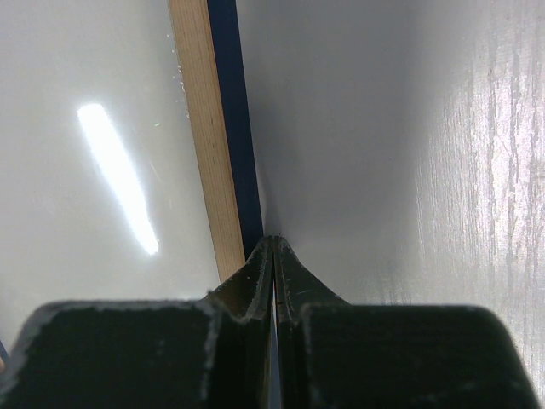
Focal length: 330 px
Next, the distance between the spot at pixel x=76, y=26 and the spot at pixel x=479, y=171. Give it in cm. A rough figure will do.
Estimated: 17 cm.
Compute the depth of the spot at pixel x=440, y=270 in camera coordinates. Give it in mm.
It's 126 mm away.
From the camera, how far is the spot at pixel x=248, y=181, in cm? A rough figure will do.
Close to 13 cm.
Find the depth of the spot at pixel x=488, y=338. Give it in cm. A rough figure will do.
It's roughly 3 cm from the lens.
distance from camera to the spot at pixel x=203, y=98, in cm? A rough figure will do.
Somewhere near 12 cm.
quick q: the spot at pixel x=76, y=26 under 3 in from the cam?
No
